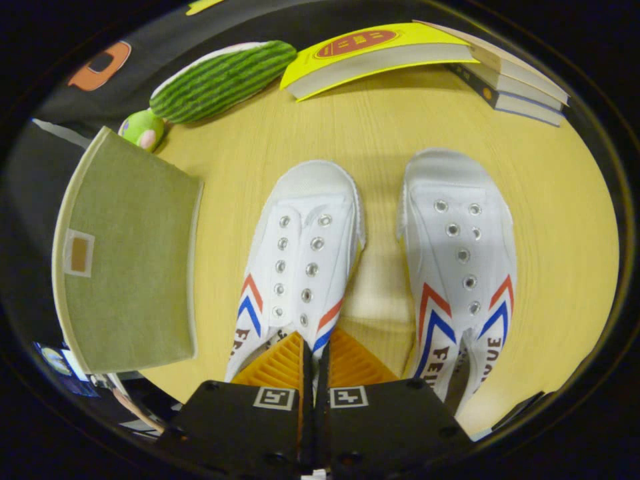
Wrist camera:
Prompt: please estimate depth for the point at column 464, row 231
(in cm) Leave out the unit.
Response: 10.9

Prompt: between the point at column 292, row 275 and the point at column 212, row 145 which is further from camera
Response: point at column 212, row 145

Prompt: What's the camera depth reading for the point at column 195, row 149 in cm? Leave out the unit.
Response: 29.5

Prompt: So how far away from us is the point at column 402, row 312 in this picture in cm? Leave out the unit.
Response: 15.2

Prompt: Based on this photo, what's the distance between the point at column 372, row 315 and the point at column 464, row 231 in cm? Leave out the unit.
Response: 10.0

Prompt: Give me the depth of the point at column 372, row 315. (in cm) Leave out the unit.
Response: 15.8

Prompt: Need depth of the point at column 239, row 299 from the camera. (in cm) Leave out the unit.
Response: 19.8

